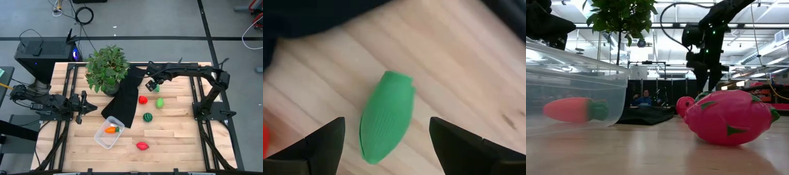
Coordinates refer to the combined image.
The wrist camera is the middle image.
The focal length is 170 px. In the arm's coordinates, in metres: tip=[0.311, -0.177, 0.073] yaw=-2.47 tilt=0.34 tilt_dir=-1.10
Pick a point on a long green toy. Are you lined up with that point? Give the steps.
Long green toy: pixel (386, 123)
Spot straight below the gripper: (383, 114)
Offset right in the picture ≈ 0.003 m
Offset up in the picture ≈ -0.007 m
Picture right, in the arm's axes = (cos(yaw), sin(yaw)) = (cos(-2.47), sin(-2.47)) = (-0.783, -0.622)
Picture up, in the arm's axes = (-sin(yaw), cos(yaw)) = (0.622, -0.783)
Move = offset right * picture right + offset up * picture up = 0.003 * (-0.783, -0.622) + (-0.007) * (0.622, -0.783) = (-0.007, 0.004) m
Goal = tip + move = (0.311, -0.177) + (-0.007, 0.004) = (0.304, -0.173) m
Distance to move = sqrt((-0.007)^2 + 0.004^2) = 0.008 m
Lined up (within 0.02 m)? 0.008 < 0.02, so yes
